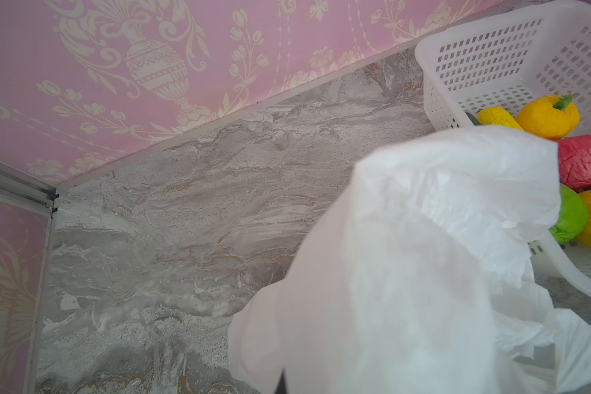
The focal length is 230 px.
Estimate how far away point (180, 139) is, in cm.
45.8
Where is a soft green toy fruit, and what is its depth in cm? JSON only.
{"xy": [574, 217], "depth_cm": 25.4}
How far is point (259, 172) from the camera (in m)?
0.404
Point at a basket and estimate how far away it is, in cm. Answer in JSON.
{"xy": [525, 54], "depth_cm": 37.5}
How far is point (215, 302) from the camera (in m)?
0.320
